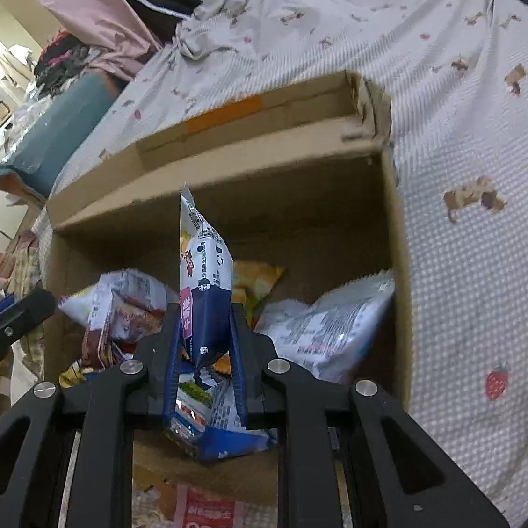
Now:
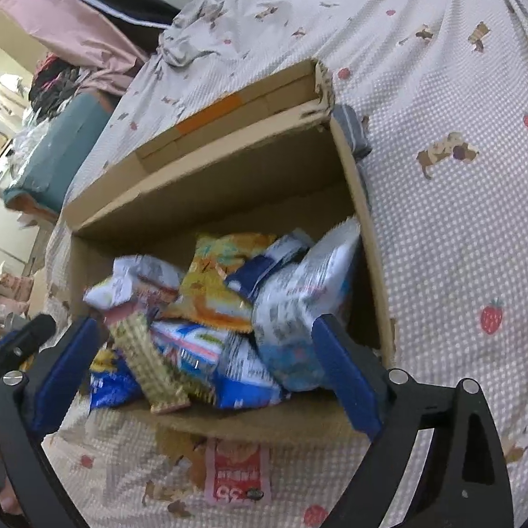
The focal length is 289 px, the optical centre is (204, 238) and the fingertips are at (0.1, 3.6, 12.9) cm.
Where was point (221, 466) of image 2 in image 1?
[193, 502]
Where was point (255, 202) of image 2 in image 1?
[265, 225]
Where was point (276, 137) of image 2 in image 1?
[314, 161]
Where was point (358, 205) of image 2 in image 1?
[396, 256]
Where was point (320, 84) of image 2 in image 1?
[365, 104]
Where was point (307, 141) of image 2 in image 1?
[348, 170]
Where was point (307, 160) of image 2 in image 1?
[339, 190]
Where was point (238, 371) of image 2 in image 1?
[224, 419]
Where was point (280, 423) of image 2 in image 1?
[262, 471]
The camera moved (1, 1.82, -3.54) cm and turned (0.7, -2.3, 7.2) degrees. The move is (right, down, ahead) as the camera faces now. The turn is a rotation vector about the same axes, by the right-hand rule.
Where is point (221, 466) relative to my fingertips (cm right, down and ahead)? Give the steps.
Same point in image 1: (193, 502)
Lens distortion: too large to triangulate
Depth by eye ≈ 19.7 cm
Right of the camera ≈ 1.5 cm
Down from the camera ≈ 20.2 cm
From the fingertips = (right, down, depth) − fingertips = (1.5, 20.2, 19.7) − (0.1, 3.6, 12.9) = (1.4, 16.6, 6.8) cm
Between the fingers? no
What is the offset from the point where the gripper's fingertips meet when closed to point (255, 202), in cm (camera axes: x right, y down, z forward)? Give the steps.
Same point in image 1: (265, 225)
Lens distortion: small
Without the rotation = (265, 225) rotated by (-0.7, 2.3, -7.2) degrees = (275, 220)
Shift in x = 275 − 255 = 20 px
Pixels from centre = 275 − 204 = 71 px
Depth = (focal length × move right − pixels from centre × move ahead) ÷ shift = (289 × 1 − 71 × (-3.54)) ÷ 20 = (289 − (-251.34)) ÷ 20 = 540.34 ÷ 20 = 27.0 cm
Right of the camera = (x − centre x) × depth ÷ focal length = (255 − 204) × 27.0 ÷ 289 = 4.8 cm
Down from the camera = (y − centre y) × depth ÷ focal length = (202 − 238) × 27.0 ÷ 289 = -3.4 cm
From the fingertips = (right, down, depth) − fingertips = (4.8, -3.4, 27.0) − (0.1, 3.6, 12.9) = (4.7, -7.0, 14.1) cm
Between the fingers? no
